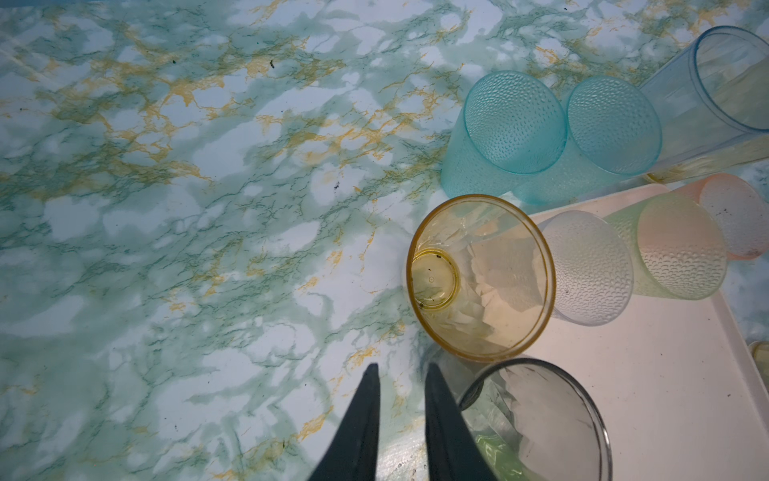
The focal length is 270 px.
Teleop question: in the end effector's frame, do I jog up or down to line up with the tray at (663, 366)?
down
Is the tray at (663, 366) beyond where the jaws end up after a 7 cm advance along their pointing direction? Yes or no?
yes
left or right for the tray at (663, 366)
right
